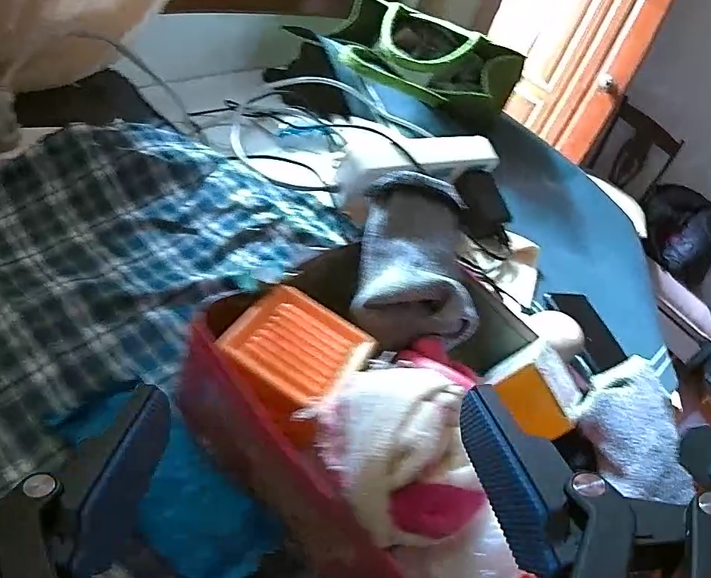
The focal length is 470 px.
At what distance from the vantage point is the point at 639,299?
57.7 centimetres

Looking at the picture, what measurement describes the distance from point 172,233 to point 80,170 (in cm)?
7.9

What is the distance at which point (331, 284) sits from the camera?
9.98 inches

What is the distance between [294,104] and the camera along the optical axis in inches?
23.32

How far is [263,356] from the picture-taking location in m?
0.183

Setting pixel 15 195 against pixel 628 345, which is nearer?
pixel 15 195

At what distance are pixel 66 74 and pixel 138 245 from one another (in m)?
0.217

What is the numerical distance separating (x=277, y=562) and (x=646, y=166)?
95.22 inches

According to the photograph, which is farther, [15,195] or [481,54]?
[481,54]

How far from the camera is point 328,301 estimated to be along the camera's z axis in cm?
25.4

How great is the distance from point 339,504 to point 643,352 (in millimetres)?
480

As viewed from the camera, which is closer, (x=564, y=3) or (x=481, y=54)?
(x=481, y=54)

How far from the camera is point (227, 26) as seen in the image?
59.4 cm

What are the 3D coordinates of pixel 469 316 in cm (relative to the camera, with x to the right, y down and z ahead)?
(5.7, 1.4, 22.9)

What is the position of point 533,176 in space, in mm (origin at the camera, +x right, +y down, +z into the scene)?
(313, -190, 755)

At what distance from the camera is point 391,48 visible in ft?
1.734

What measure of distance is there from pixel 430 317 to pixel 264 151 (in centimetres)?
34.0

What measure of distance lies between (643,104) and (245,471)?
238.6 cm

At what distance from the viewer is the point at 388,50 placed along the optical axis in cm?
53.2

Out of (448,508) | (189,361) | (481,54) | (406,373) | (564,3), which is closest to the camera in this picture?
(448,508)

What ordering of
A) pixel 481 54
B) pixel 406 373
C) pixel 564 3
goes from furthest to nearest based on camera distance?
pixel 564 3
pixel 481 54
pixel 406 373

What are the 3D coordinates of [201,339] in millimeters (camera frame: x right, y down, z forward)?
(-60, 20, 176)

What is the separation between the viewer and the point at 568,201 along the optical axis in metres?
0.742
